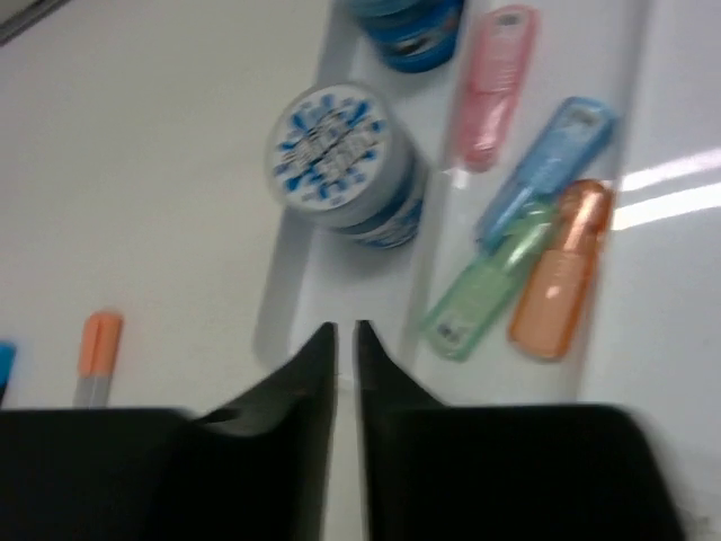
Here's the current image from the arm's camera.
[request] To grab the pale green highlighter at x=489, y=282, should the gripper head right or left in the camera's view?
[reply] right
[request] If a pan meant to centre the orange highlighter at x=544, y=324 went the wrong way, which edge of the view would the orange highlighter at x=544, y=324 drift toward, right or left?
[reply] right
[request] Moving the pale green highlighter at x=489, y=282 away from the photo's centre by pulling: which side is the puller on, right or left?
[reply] right
